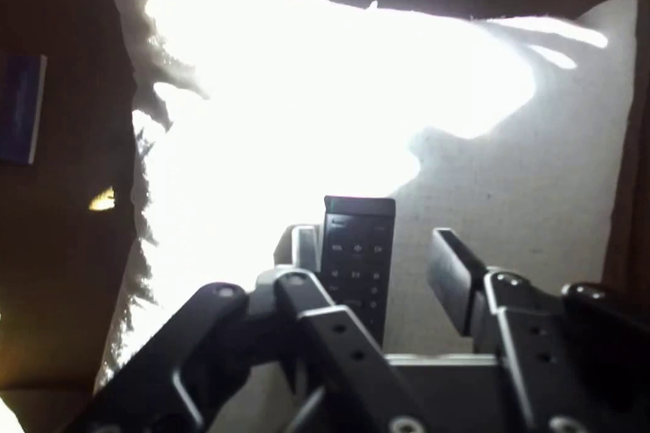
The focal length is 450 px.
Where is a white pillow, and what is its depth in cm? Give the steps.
Location: (451, 114)
Endpoints: (134, 185), (613, 197)
Span in pixels = √((613 - 134)² + (197 - 185)²) = 479 px
True span ≈ 36.5 cm
Depth = focal length · true span / span in pixels = 450 · 36.5 / 479 = 34.3 cm
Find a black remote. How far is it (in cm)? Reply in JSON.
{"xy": [360, 217], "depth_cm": 26.6}
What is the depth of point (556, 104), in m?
0.326
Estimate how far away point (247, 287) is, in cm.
31.4
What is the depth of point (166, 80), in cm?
35.8
